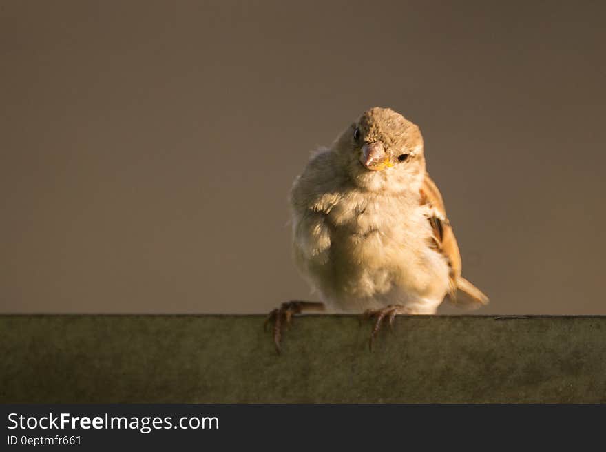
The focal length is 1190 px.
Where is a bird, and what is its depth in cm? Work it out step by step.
Location: (373, 229)
Opposite edges: (363, 113), (371, 348)
Size in pixels = sqrt((371 - 363)^2 + (348 - 113)^2) = 235 px
Real size: about 8.5 cm
Depth = focal length * real size / size in pixels = 1190 * 8.5 / 235 = 43.0 cm
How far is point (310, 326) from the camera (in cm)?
35.0
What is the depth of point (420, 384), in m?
0.343
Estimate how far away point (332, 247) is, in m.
0.421
